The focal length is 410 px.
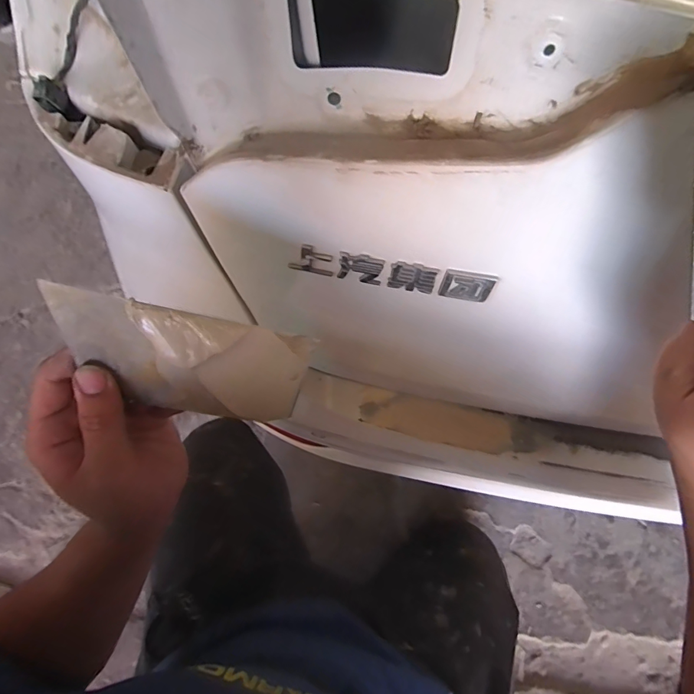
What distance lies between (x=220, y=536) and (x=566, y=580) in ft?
2.427

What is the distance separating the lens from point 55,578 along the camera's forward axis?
12.97 inches

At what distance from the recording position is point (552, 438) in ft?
1.335

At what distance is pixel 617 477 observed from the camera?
0.404 meters

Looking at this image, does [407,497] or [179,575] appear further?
[407,497]

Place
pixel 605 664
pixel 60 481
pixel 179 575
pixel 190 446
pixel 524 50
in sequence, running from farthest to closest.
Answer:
pixel 605 664
pixel 190 446
pixel 179 575
pixel 60 481
pixel 524 50

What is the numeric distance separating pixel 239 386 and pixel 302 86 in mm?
185

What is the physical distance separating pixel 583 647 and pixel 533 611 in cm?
12.1

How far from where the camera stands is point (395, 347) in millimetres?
365

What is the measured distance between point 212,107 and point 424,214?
148 millimetres

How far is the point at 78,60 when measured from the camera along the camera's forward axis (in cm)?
37.3

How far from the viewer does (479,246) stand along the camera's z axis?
267 millimetres

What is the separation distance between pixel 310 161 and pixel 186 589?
1.835 feet

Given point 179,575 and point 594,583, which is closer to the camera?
point 179,575

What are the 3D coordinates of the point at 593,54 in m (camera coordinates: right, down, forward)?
(0.119, -0.141, 0.199)

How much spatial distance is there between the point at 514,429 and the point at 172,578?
1.651 feet

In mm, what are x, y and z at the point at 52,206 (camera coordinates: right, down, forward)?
(-1004, -477, 1406)

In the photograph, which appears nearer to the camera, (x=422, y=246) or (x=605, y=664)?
(x=422, y=246)

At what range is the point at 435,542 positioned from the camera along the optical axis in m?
0.735

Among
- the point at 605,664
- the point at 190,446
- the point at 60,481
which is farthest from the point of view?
the point at 605,664

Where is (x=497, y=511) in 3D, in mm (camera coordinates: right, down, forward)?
(343, 376, 944)

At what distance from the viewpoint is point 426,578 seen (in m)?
0.674

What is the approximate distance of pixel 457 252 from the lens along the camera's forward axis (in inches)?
10.77
